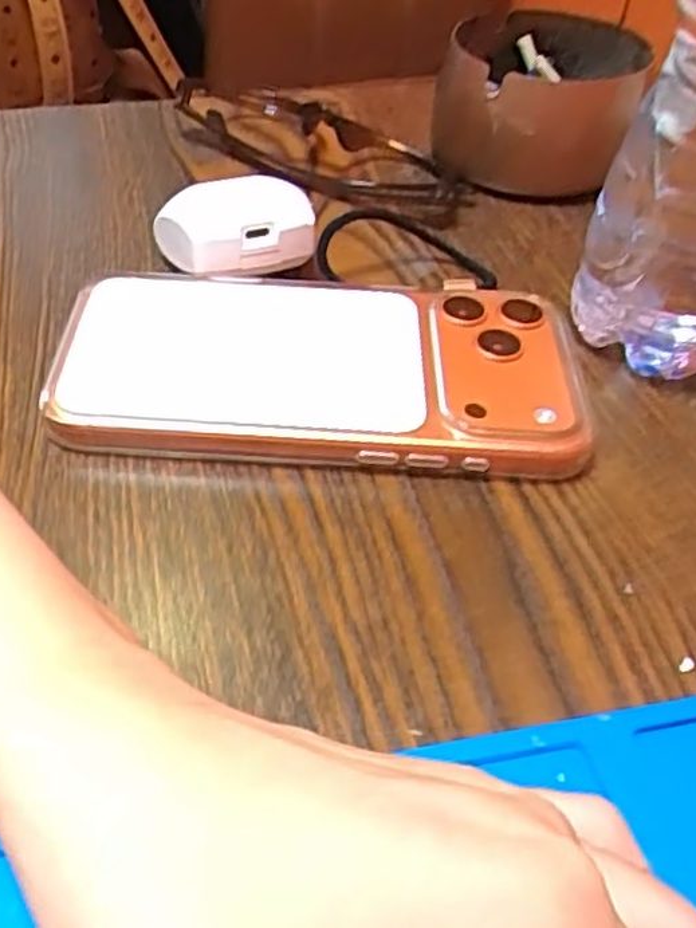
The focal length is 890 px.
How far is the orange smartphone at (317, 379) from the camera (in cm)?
28.5
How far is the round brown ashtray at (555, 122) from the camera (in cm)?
39.3
